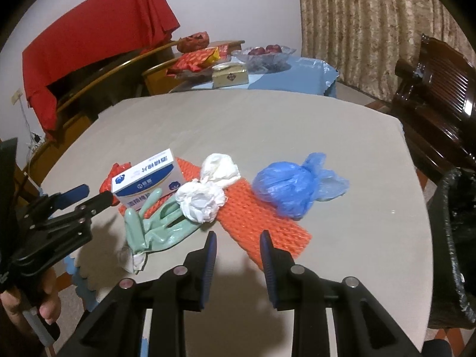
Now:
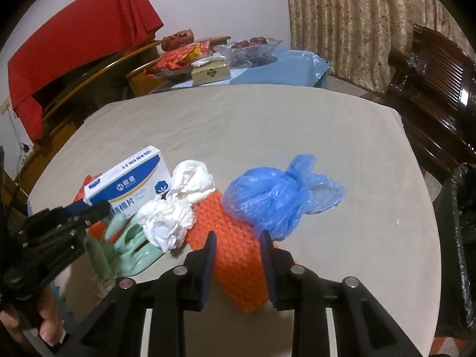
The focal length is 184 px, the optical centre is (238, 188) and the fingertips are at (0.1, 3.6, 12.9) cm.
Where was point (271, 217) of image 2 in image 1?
[292, 198]
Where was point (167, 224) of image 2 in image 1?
[205, 196]
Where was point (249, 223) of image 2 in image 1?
[273, 204]
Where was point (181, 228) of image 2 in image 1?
[215, 203]
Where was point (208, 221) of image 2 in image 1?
[237, 202]
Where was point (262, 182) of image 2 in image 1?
[284, 172]
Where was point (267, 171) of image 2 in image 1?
[287, 164]
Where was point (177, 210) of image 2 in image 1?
[212, 189]
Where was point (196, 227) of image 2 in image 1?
[227, 206]
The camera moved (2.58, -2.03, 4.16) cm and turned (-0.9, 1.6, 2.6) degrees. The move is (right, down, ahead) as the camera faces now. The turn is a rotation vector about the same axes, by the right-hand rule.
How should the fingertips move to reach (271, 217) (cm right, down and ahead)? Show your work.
In image 1: (292, 198)
Lens distortion: small
With the camera's turn undone = (292, 198) rotated by (0.9, -1.6, -2.6) degrees = (287, 193)
Shift in y = 193 - 217 = -24 px
Pixels from centre = 193 - 188 = 5 px
Depth = (focal length * move down - pixels from centre * move ahead) / shift = (184 * (-2.03) - 5 * 4.16) / (-24) = (-373.52 - 20.8) / (-24) = -394.32 / (-24) = 16.4 cm
Right of the camera = (x - centre x) * depth / focal length = (271 - 238) * 16.4 / 184 = 2.9 cm
Down from the camera = (y - centre y) * depth / focal length = (217 - 188) * 16.4 / 184 = 2.6 cm
Offset = (right, down, depth) - fingertips = (2.9, 2.6, 16.4) - (0.1, 3.6, 12.9) = (2.8, -1.0, 3.5) cm
If I closed now, would that point be between the fingertips? no
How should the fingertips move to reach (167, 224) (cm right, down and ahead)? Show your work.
In image 1: (205, 196)
Lens distortion: too large to triangulate
Depth by eye ≈ 16.4 cm
Right of the camera ≈ -6.8 cm
Down from the camera ≈ 3.4 cm
Offset = (right, down, depth) - fingertips = (-6.8, 3.4, 16.4) - (0.1, 3.6, 12.9) = (-6.9, -0.2, 3.5) cm
If I closed now, would that point be between the fingertips? no
